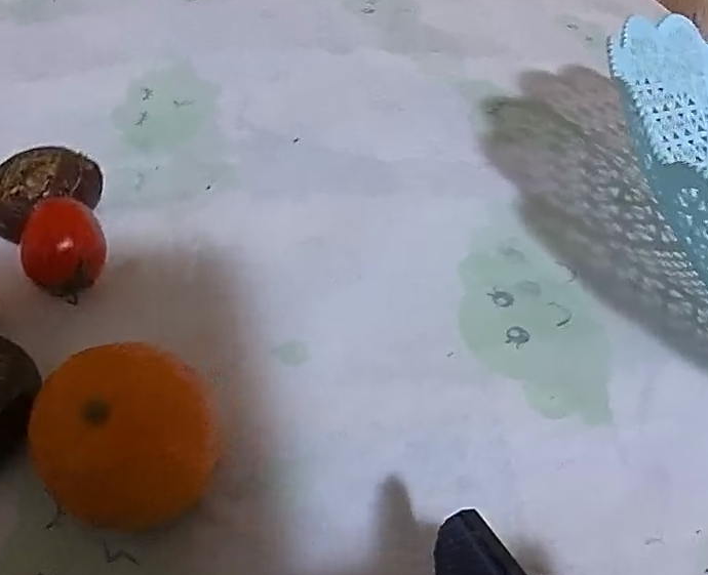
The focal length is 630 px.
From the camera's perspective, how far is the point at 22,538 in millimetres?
117

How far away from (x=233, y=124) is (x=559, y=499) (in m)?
0.180

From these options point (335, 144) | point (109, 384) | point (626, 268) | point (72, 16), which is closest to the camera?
point (109, 384)

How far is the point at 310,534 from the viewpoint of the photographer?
0.129 m

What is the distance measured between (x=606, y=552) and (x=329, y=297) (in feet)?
0.333

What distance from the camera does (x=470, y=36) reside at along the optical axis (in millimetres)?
332

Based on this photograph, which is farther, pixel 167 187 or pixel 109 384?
pixel 167 187

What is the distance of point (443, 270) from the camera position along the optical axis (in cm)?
19.2

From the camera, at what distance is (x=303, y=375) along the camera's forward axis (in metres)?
0.159

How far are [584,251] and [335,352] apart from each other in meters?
0.100

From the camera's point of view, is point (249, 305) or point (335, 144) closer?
point (249, 305)

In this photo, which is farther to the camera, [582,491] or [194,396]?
[582,491]

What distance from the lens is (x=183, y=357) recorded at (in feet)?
0.520

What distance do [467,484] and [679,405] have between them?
75 mm

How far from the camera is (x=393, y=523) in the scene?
0.133m

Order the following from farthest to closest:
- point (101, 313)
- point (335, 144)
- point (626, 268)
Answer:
point (335, 144)
point (626, 268)
point (101, 313)

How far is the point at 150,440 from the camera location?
0.110 metres

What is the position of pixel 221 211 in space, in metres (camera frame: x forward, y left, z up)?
(0.202, 0.043, 0.025)

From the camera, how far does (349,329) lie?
171 mm

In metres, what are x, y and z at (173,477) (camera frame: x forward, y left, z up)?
(0.112, 0.033, -0.036)

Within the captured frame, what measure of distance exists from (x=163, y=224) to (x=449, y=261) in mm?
91

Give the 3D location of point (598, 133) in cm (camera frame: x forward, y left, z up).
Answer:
(26.8, -11.5, 6.9)

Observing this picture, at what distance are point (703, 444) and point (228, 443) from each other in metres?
0.133
